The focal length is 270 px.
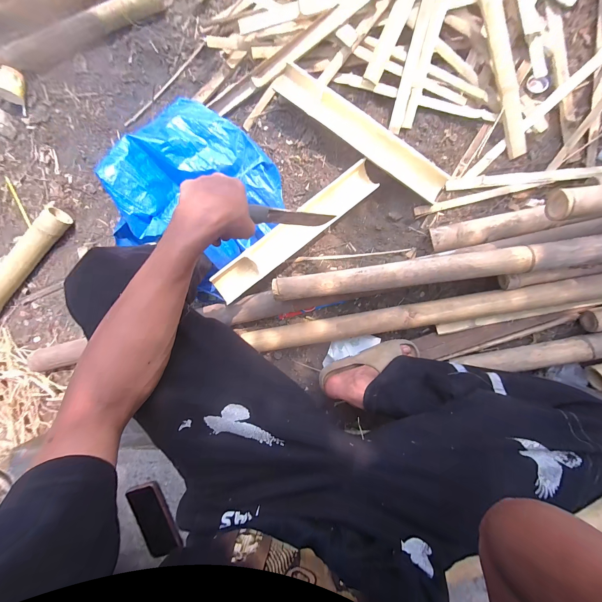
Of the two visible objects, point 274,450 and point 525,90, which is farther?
point 525,90

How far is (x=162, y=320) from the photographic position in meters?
0.287

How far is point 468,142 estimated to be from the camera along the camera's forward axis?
721 millimetres

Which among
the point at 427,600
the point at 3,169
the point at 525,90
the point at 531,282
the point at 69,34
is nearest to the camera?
the point at 427,600

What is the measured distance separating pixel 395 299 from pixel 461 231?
23.6 cm

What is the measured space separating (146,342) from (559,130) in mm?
1034

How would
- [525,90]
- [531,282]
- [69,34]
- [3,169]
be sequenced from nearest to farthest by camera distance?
[531,282] < [525,90] < [69,34] < [3,169]

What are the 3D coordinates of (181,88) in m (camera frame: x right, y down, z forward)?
(-0.355, -0.630, 0.789)

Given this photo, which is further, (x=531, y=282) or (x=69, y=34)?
(x=69, y=34)

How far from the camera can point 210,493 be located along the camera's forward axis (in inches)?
14.74

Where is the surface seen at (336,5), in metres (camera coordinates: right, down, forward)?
(0.084, -0.695, 0.628)

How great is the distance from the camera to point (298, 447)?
14.61 inches

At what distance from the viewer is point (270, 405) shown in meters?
0.381

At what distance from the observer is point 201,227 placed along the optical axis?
27.8 centimetres

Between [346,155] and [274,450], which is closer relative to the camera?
[274,450]

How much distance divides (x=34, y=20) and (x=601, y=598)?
4.879 feet

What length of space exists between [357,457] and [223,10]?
1.140 m

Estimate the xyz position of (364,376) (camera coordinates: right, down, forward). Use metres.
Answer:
(0.143, 0.172, 0.604)

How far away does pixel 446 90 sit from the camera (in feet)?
2.268

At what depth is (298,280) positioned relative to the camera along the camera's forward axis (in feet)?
2.124

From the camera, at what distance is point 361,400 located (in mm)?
575

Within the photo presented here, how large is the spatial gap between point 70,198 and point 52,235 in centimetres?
12.8

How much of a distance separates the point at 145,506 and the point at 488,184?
1109mm
